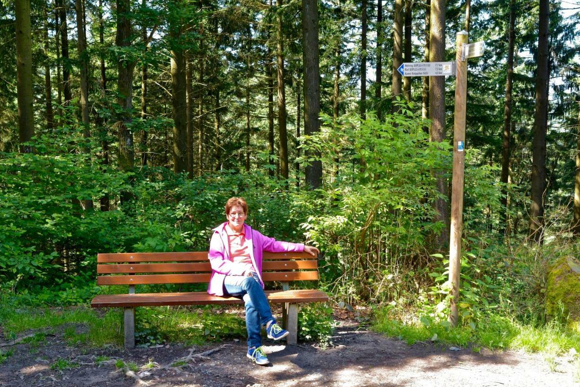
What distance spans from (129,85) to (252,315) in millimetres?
7584

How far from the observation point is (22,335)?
4.58 meters

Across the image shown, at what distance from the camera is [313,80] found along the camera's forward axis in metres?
9.93

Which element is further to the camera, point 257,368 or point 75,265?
point 75,265

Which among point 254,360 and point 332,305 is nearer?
point 254,360

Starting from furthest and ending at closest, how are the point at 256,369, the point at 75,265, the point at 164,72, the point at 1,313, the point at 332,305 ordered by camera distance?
1. the point at 164,72
2. the point at 75,265
3. the point at 332,305
4. the point at 1,313
5. the point at 256,369

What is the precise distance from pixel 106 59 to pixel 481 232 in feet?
26.7

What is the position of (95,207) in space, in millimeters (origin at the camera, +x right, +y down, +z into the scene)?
(-6093, 438, 14358)

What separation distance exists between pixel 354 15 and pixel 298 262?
15.2m

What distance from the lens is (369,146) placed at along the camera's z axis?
6.07 meters

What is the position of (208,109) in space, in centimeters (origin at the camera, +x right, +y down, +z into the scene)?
(-352, -361, 1976)

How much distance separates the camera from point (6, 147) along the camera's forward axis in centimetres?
1467

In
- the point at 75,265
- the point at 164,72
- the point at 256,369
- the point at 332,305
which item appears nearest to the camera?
the point at 256,369

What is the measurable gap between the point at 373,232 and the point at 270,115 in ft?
44.4

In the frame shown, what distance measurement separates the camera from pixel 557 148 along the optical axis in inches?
769

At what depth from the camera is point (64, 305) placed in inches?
229

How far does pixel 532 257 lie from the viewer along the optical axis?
5.77m

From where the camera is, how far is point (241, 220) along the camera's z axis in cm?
468

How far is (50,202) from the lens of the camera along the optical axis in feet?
21.9

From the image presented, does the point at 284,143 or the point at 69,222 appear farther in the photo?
the point at 284,143

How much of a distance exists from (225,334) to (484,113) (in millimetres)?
15548

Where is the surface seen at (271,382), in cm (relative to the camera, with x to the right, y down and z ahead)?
(-15, 153, 372)

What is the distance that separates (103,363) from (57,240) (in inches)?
128
